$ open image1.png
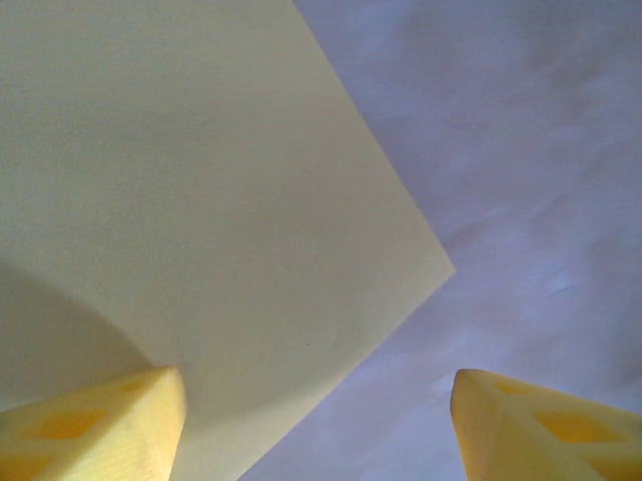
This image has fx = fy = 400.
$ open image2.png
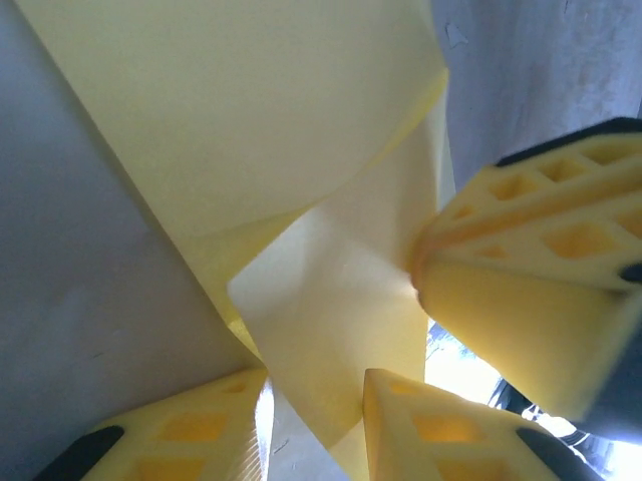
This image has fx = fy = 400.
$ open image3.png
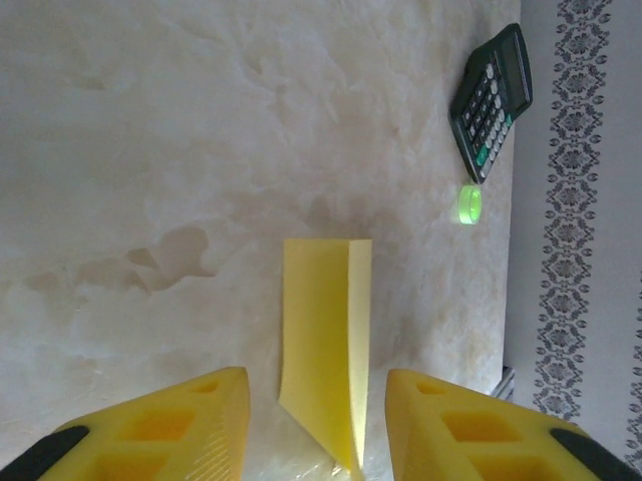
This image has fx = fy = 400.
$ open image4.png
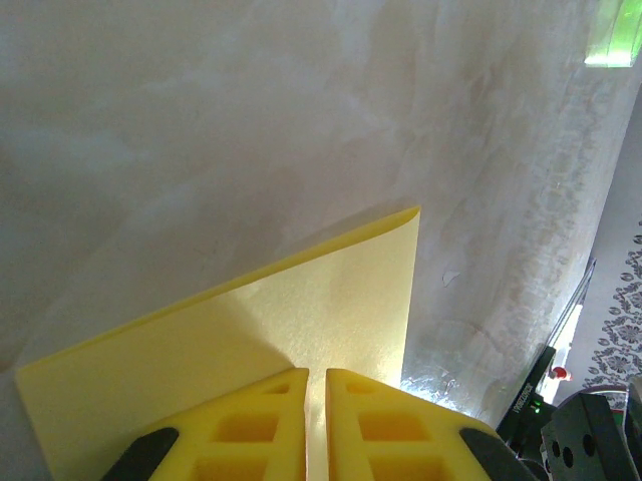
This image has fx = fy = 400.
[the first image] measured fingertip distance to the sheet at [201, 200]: 52 millimeters.
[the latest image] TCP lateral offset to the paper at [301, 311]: Left: 4 millimeters.
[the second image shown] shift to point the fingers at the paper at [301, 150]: Left: 4 millimeters, up: 52 millimeters.
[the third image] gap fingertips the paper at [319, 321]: 127 millimeters.
